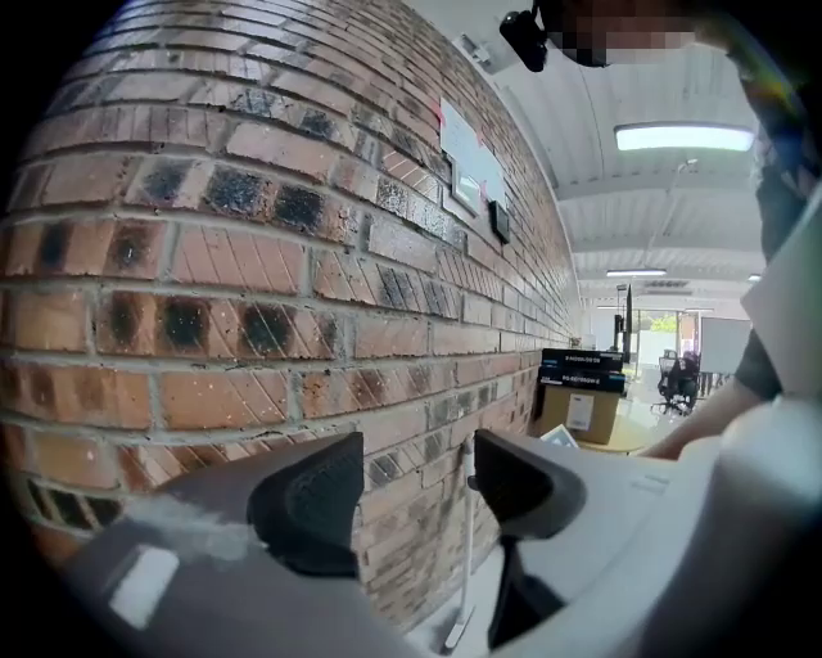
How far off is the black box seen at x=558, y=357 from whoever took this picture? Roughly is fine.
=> The camera is 76 cm from the black box seen at x=558, y=357.
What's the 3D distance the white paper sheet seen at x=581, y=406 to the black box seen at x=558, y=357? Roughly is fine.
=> The distance is about 23 cm.
